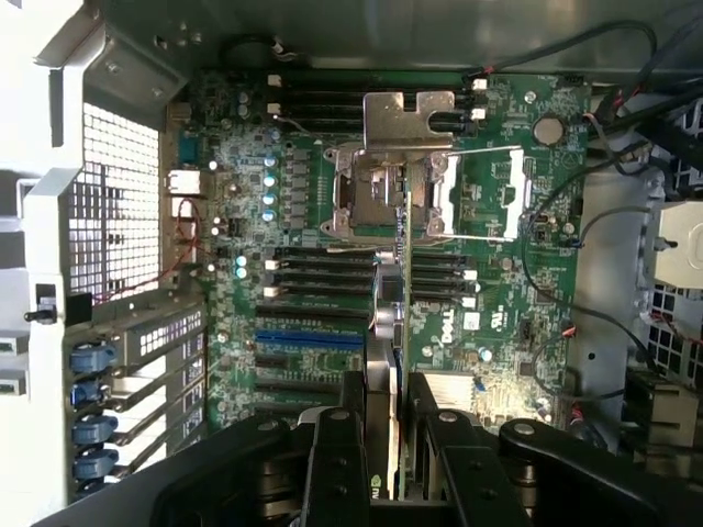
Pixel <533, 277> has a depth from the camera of 323 mm.
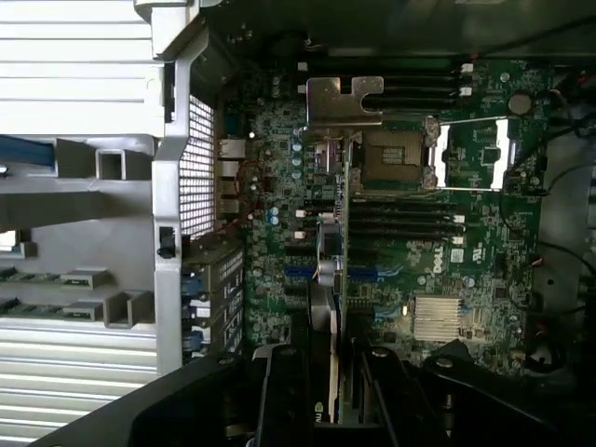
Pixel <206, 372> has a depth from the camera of 97 mm.
